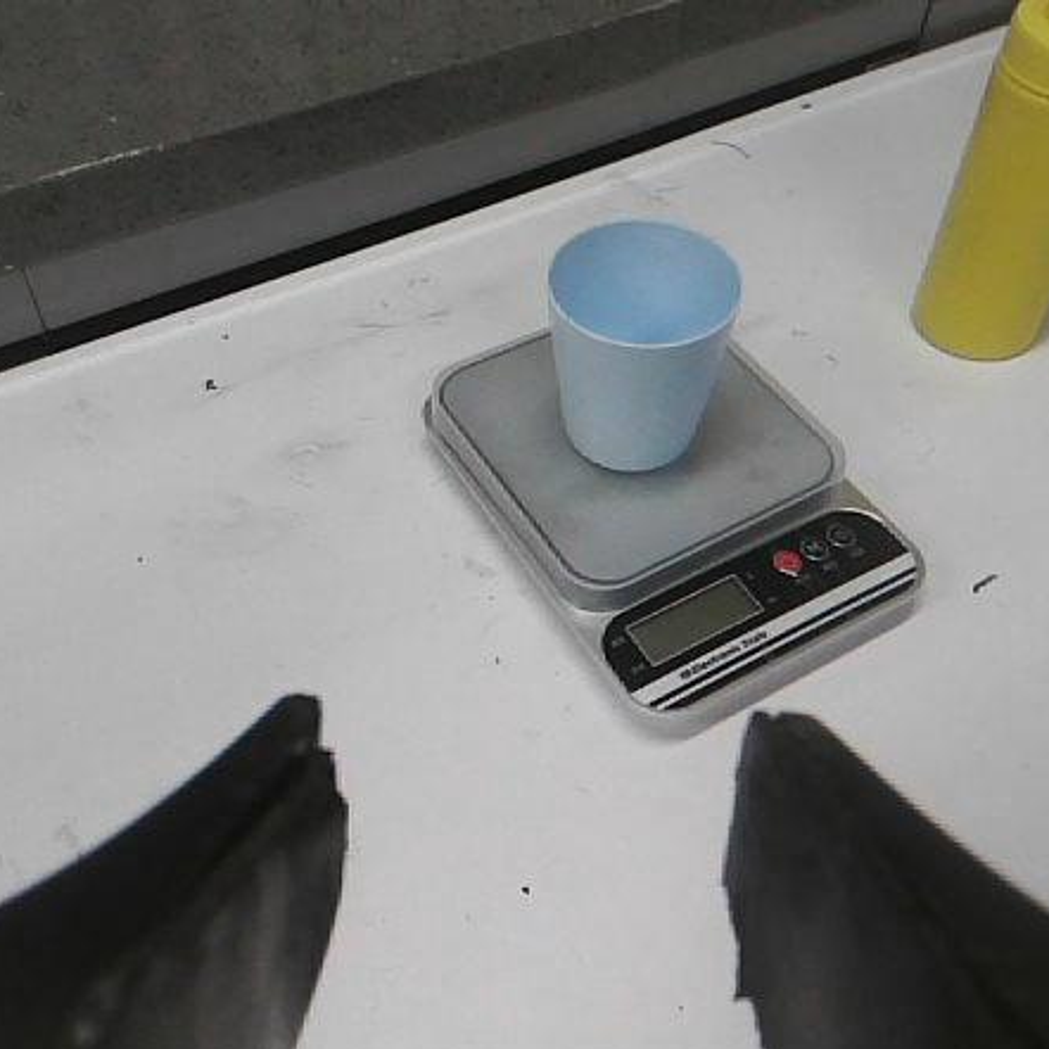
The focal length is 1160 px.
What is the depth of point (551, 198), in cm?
68.3
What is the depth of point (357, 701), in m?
0.46
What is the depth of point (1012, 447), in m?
0.56
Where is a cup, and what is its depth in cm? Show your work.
Pixel: (641, 290)
Opposite edges: (644, 221), (644, 468)
Size in the image = 468 − 221 = 247 px
Physical size ≈ 9.9 cm
Distance from the camera = focal length × physical size / size in the image = 1160 × 9.9 / 247 = 46.5 cm
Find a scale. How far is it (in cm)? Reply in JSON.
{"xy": [710, 575], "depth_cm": 47.6}
